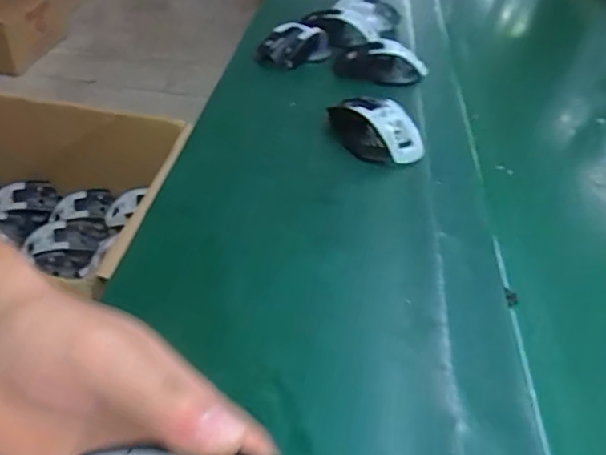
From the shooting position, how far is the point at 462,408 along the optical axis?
31.4 cm

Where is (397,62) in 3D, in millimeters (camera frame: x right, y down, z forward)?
(114, -199, 620)

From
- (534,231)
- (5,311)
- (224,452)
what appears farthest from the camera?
(534,231)

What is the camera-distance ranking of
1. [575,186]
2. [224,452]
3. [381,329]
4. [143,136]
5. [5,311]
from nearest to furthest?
[224,452] < [5,311] < [381,329] < [143,136] < [575,186]

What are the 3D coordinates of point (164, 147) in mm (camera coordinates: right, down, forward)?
(-198, -114, 734)

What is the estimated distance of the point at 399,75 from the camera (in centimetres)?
62.5

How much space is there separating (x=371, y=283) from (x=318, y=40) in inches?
15.19

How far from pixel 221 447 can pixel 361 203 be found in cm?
31.1

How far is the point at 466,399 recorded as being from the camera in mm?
319

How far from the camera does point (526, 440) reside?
0.994 feet

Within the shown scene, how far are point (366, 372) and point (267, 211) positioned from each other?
0.194 m

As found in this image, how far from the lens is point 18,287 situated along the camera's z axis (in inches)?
9.17

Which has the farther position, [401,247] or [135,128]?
[135,128]

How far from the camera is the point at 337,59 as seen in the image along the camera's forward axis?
0.674 meters

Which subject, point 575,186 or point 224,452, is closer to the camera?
point 224,452

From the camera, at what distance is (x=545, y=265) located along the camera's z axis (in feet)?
4.480

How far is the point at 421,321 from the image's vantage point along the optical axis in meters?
0.360

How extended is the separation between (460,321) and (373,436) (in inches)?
4.41

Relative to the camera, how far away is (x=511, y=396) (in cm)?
32.6

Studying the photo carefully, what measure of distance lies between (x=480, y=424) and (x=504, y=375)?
0.043 meters

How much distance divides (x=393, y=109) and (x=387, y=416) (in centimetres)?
31.6

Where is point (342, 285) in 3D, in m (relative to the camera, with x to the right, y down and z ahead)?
(0.030, 0.044, 0.390)

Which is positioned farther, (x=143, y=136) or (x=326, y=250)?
(x=143, y=136)
